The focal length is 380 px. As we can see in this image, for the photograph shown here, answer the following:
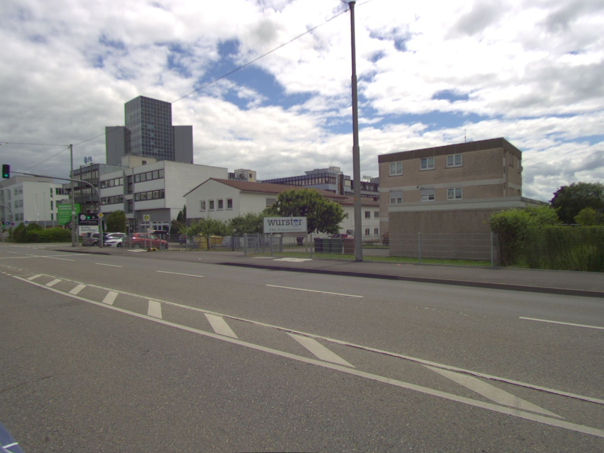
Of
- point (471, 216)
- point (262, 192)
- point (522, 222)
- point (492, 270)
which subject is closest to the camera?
point (492, 270)

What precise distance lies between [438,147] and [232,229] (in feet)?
68.0

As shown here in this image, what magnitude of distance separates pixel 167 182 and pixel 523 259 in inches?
2393

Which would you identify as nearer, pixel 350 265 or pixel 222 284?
pixel 222 284

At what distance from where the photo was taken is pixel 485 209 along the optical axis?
17878 mm

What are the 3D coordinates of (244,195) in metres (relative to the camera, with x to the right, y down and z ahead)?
(-7.05, -3.62, 45.18)

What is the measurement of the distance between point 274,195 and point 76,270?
35.4m

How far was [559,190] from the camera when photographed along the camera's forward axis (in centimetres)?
8053

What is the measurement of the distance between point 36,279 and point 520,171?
4117 centimetres

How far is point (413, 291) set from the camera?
9205 millimetres

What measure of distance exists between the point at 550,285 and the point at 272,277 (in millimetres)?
7552

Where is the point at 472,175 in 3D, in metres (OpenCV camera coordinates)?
(14.71, -4.32, 33.69)

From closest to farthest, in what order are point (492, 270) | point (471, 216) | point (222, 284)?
point (222, 284) < point (492, 270) < point (471, 216)

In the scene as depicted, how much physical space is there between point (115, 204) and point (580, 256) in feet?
264

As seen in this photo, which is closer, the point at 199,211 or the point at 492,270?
the point at 492,270

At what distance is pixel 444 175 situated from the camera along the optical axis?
1381 inches

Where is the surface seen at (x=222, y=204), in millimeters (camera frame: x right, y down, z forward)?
(-10773, -2956, 50169)

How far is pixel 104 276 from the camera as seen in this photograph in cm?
1286

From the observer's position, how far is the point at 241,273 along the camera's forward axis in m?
13.4

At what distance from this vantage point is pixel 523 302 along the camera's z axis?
7997 millimetres

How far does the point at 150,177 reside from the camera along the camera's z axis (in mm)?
69524

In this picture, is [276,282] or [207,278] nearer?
[276,282]

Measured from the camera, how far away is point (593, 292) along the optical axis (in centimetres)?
858
